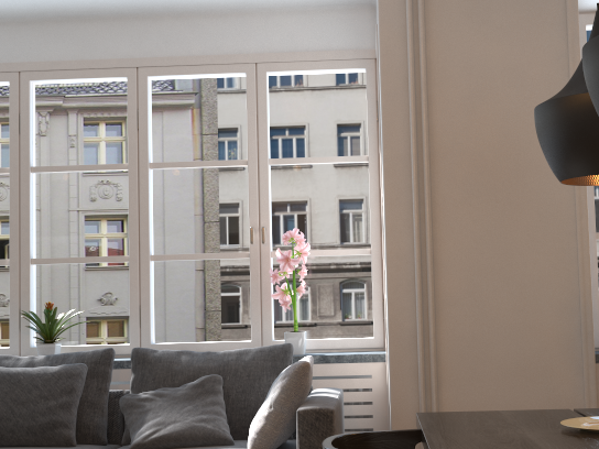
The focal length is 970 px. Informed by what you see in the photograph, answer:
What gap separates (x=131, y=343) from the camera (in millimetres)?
5539

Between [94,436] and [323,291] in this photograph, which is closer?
[94,436]

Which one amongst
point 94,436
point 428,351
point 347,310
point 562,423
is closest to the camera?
point 562,423

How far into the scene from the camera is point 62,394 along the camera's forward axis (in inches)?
186

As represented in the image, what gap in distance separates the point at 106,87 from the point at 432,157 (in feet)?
196

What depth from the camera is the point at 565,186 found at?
4485 mm

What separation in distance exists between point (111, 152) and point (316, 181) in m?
13.1

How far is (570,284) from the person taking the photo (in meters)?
4.44

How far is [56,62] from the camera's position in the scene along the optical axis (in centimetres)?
571

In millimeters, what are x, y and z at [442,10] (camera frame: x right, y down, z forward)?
(677, -1016, 4603)

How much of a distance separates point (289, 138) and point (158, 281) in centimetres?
1205

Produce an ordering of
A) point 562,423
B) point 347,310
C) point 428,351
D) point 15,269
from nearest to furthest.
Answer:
1. point 562,423
2. point 428,351
3. point 15,269
4. point 347,310

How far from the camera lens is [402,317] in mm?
4493

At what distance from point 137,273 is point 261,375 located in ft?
3.81

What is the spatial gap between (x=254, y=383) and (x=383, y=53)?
1.71 meters

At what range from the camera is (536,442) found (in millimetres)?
2561

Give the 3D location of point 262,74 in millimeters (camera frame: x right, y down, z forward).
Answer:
(-210, -863, 5614)

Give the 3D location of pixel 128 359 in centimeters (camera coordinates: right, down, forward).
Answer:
(-93, 73, 533)

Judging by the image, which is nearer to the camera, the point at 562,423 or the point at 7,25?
the point at 562,423

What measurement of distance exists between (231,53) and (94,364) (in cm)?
194

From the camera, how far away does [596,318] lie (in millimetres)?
4649

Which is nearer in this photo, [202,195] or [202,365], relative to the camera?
[202,365]

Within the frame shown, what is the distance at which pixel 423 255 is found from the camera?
4.51 metres
